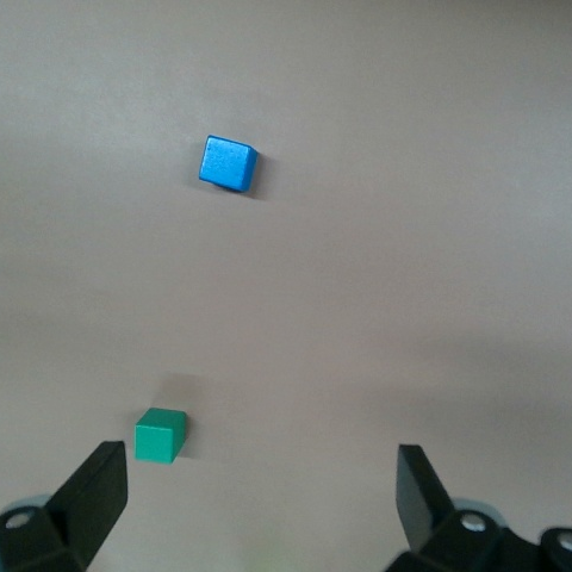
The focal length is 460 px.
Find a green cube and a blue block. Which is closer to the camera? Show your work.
Green cube: pixel (160, 435), depth ≈ 57.0 cm
Blue block: pixel (229, 163), depth ≈ 50.4 cm
Compare the depths: 50.4 < 57.0
Closer: blue block
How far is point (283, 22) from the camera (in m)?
0.522
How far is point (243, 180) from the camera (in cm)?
51.4
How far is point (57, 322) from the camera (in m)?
0.607
